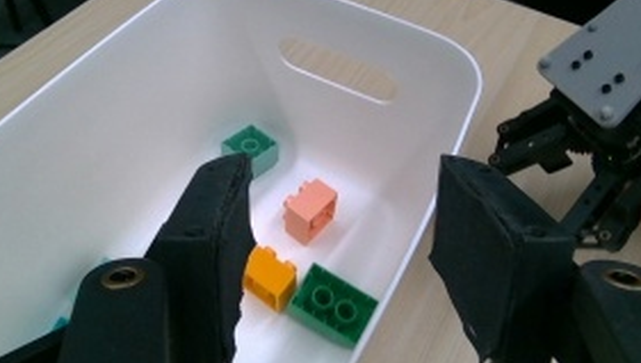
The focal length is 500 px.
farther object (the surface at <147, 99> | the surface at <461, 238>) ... the surface at <147, 99>
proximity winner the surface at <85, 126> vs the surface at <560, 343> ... the surface at <560, 343>
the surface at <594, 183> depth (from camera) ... 286mm
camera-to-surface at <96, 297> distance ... 65mm
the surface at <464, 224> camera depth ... 89mm
